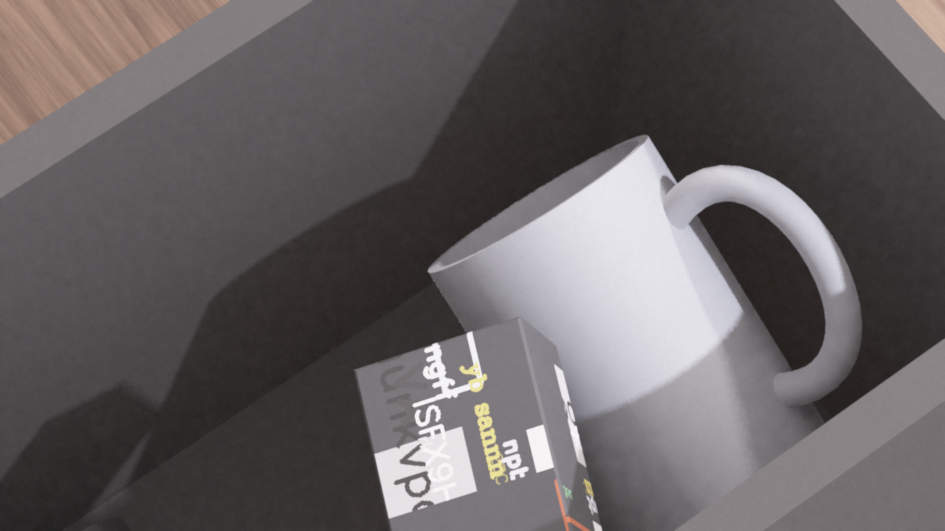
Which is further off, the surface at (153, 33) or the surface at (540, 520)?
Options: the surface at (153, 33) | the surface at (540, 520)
the surface at (153, 33)
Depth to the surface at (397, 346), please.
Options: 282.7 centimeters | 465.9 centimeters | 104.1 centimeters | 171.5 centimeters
104.1 centimeters
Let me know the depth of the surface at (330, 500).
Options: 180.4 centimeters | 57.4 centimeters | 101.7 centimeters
101.7 centimeters
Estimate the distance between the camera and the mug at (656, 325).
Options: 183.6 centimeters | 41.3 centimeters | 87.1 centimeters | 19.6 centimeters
87.1 centimeters
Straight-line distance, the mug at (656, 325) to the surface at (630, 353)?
1.1 centimeters
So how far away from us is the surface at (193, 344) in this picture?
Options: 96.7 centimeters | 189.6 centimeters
96.7 centimeters
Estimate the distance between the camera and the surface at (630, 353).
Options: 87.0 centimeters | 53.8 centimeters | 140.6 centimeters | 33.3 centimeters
87.0 centimeters
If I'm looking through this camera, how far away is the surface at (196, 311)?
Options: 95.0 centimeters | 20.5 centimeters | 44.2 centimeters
95.0 centimeters
